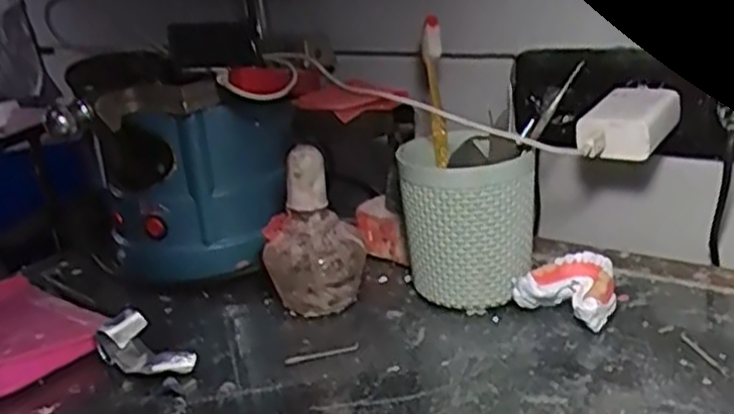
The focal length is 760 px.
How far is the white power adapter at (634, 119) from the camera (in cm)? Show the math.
Opposite edges: (576, 123), (678, 123)
Actual size ≈ 7.4 cm
Apparent size = 678 - 576 = 102 px
Distance from the camera = focal length · actual size / apparent size = 760 · 7.4 / 102 = 55.1 cm
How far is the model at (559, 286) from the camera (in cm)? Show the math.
Opposite edges: (512, 296), (617, 296)
Actual size ≈ 7.1 cm
Apparent size = 617 - 512 = 105 px
Distance from the camera = focal length · actual size / apparent size = 760 · 7.1 / 105 = 51.4 cm
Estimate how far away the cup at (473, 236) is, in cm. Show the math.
Opposite edges: (427, 138), (427, 300)
Actual size ≈ 11.7 cm
Apparent size = 300 - 138 = 162 px
Distance from the camera = focal length · actual size / apparent size = 760 · 11.7 / 162 = 54.9 cm
